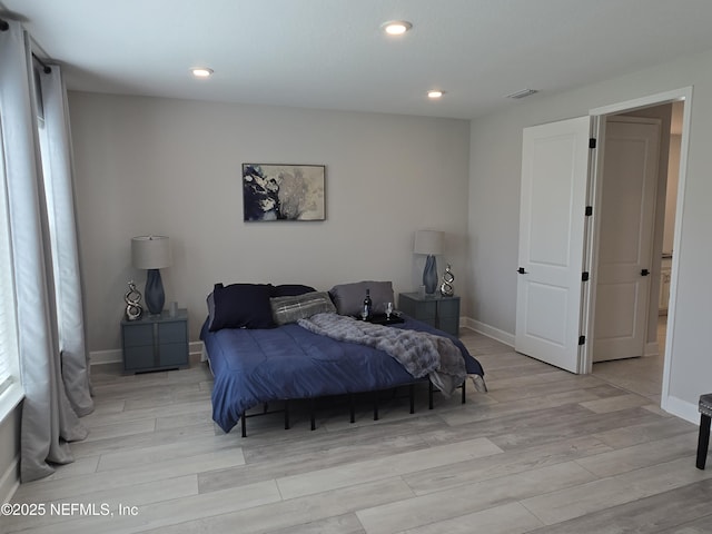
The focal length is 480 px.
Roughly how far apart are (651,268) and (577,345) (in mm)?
1278

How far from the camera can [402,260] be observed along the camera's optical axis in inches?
226

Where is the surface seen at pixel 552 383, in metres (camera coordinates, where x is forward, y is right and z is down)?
(4.23, 1.74, 1.03)

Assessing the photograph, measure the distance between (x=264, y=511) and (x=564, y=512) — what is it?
1532mm

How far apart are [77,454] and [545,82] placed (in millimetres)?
4528

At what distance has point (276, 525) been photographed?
2.32 m

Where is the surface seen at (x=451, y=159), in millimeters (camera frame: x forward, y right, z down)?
(5848, 1166, -1316)

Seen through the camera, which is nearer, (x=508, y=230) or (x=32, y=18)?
(x=32, y=18)

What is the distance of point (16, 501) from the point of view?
251 cm

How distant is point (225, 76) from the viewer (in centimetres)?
391

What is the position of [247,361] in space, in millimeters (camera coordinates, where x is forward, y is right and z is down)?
(3320, -755, 654)

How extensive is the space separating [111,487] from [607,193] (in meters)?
4.67

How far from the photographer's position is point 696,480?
8.89ft

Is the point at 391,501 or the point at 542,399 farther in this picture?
the point at 542,399

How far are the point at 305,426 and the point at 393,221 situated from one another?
291 centimetres

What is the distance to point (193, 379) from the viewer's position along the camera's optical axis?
169 inches

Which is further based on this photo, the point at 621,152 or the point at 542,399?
the point at 621,152

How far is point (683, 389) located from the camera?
3512 mm

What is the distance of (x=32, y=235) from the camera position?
8.93ft

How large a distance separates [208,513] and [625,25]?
3.60 meters

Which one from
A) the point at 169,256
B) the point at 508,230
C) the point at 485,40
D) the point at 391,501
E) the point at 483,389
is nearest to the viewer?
the point at 391,501

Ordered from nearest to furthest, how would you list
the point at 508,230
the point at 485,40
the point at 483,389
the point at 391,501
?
the point at 391,501, the point at 485,40, the point at 483,389, the point at 508,230

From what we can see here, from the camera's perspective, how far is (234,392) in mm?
3123
